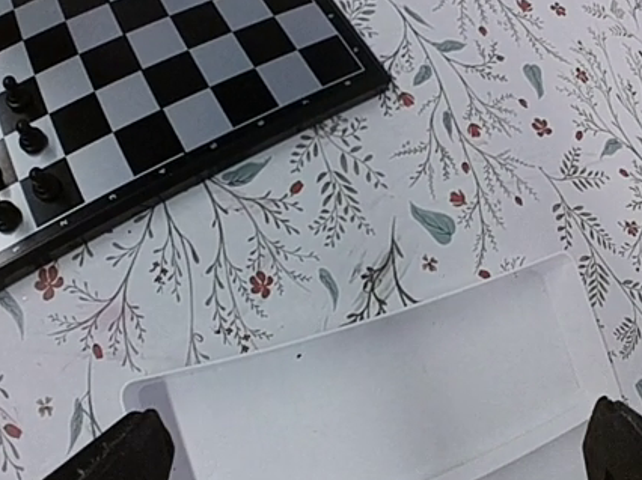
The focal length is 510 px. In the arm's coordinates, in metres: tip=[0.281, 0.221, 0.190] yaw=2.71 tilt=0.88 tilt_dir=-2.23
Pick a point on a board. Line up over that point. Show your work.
Board: at (171, 41)
Going straight down, the gripper lands at: (284, 408)
Gap right in the picture ≈ -0.084 m
Gap up in the picture ≈ 0.213 m
Picture right, in the arm's axes = (cos(yaw), sin(yaw)) = (cos(2.71), sin(2.71)) = (-0.908, 0.418)
Picture up, in the arm's axes = (-sin(yaw), cos(yaw)) = (-0.418, -0.908)
Move = gap right · picture right + gap up · picture up = -0.084 · (-0.908, 0.418) + 0.213 · (-0.418, -0.908) = (-0.013, -0.229) m
Target = tip + move = (0.281, 0.221) + (-0.013, -0.229) = (0.268, -0.008) m
Distance to move = √((-0.013)² + (-0.229)²) = 0.229 m
Lined up before moving (within 0.02 m)? 0.229 ≥ 0.02, so no
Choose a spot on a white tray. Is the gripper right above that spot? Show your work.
White tray: at (317, 438)
Going straight down, the gripper lands at: (284, 408)
Gap right in the picture ≈ 0.017 m
Gap up in the picture ≈ -0.016 m
Picture right, in the arm's axes = (cos(yaw), sin(yaw)) = (cos(2.71), sin(2.71)) = (-0.908, 0.418)
Picture up, in the arm's axes = (-sin(yaw), cos(yaw)) = (-0.418, -0.908)
Move = gap right · picture right + gap up · picture up = 0.017 · (-0.908, 0.418) + (-0.016) · (-0.418, -0.908) = (-0.009, 0.022) m
Target = tip + move = (0.281, 0.221) + (-0.009, 0.022) = (0.272, 0.243) m
Distance to move = √((-0.009)² + 0.022²) = 0.024 m
Lined up (within 0.02 m)? 0.024 ≥ 0.02, so no
